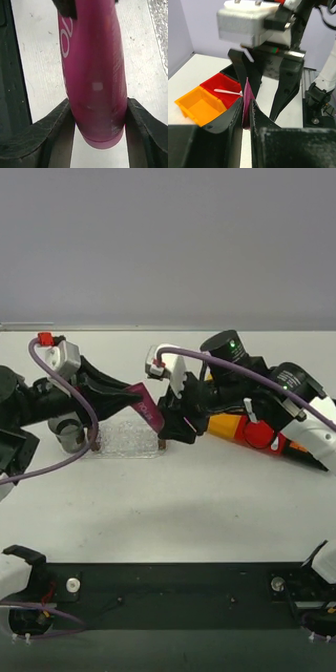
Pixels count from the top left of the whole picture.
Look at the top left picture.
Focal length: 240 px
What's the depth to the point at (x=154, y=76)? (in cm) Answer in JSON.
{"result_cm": 43}
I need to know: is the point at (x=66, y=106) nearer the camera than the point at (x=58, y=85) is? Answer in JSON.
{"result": true}
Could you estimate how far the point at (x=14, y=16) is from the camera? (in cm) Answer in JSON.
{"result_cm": 48}
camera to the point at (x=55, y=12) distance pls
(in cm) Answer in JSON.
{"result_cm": 47}
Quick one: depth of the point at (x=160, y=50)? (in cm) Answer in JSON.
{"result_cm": 43}
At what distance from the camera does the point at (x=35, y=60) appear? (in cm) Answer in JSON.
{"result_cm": 47}
